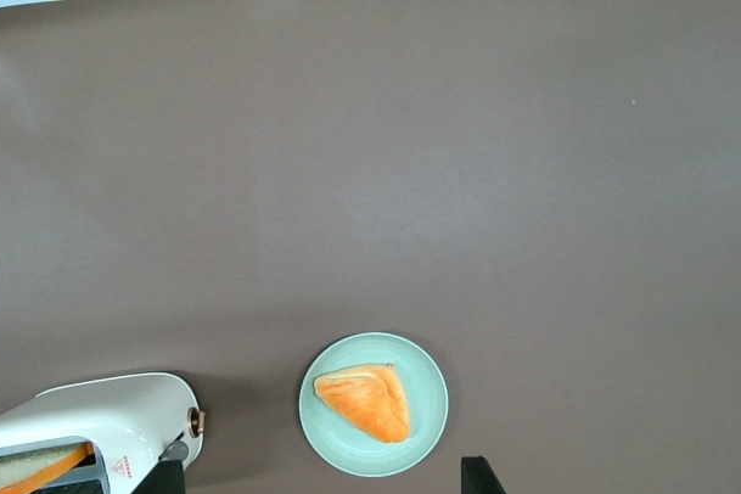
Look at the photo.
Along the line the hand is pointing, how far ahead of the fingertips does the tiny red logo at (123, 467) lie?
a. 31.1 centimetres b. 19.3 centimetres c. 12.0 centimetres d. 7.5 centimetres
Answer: a.
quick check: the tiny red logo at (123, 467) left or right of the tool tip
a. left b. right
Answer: a.
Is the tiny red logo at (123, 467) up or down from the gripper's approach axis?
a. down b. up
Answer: a.
